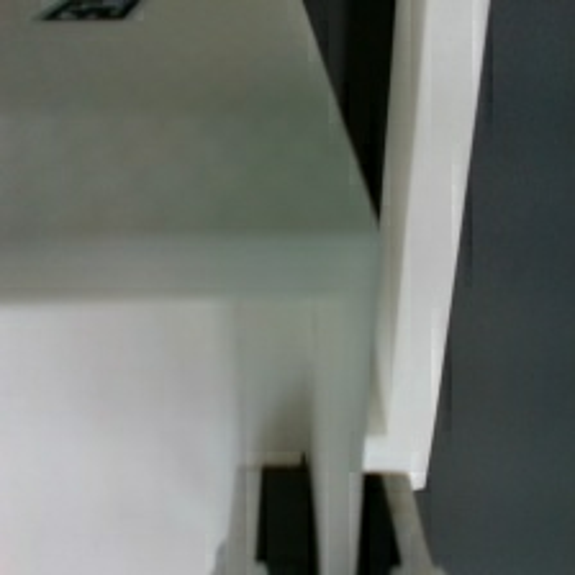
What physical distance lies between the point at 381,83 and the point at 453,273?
50 mm

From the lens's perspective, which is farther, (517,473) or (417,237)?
(517,473)

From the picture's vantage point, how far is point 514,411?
21.5cm

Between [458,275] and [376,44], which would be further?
[458,275]

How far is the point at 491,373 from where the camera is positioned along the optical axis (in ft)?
0.678

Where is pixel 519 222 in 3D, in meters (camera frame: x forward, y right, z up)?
(0.185, 0.104, 0.016)

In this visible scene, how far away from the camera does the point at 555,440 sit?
0.224 m

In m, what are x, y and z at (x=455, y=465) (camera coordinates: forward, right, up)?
(0.222, 0.089, -0.056)

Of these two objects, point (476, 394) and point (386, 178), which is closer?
point (386, 178)

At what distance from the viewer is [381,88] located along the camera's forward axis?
0.162 m

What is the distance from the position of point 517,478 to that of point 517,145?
0.371 ft

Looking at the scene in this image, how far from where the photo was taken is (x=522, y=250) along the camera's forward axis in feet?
0.620

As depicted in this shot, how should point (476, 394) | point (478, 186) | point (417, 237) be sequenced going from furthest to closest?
point (476, 394) → point (478, 186) → point (417, 237)

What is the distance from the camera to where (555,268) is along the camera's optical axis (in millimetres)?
193

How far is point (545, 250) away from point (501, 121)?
0.046 meters

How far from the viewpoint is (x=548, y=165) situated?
0.179 meters

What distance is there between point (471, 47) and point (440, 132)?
0.017m

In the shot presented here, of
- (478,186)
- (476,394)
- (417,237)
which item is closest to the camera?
(417,237)

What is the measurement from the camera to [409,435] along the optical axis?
0.176m

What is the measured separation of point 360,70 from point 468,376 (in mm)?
107

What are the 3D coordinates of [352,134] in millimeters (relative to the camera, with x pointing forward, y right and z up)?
(167, 25, 34)

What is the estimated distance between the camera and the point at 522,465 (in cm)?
22.6
